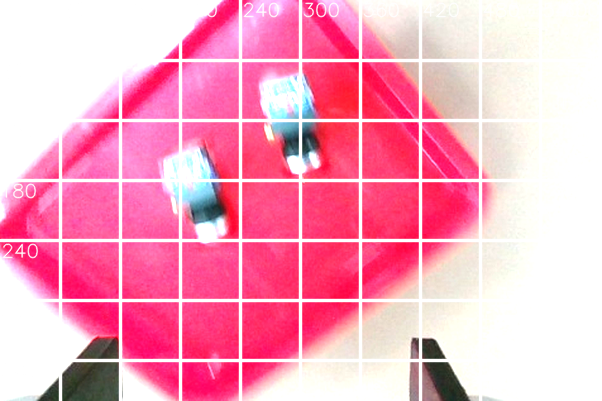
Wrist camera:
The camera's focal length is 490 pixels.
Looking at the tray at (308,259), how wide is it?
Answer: about 32.7 cm
